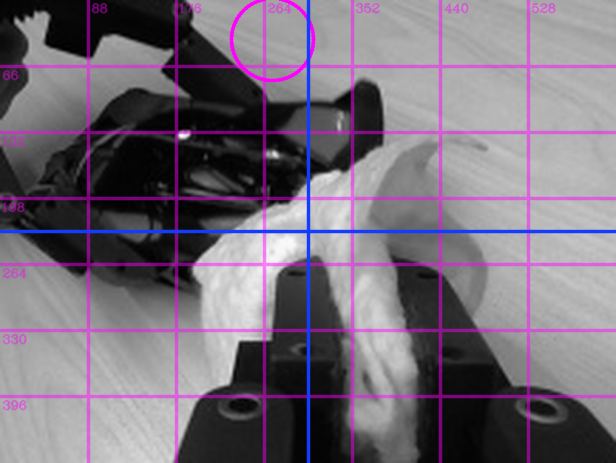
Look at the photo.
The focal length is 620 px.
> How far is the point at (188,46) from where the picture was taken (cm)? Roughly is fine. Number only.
21
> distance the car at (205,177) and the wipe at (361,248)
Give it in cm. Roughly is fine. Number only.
10
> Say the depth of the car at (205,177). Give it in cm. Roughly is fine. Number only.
19
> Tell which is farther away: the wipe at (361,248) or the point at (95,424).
point at (95,424)
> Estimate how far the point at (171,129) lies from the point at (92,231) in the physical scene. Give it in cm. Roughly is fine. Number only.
4
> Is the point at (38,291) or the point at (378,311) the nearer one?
point at (378,311)
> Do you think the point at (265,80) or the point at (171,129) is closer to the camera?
point at (171,129)
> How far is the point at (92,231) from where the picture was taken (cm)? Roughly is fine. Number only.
18
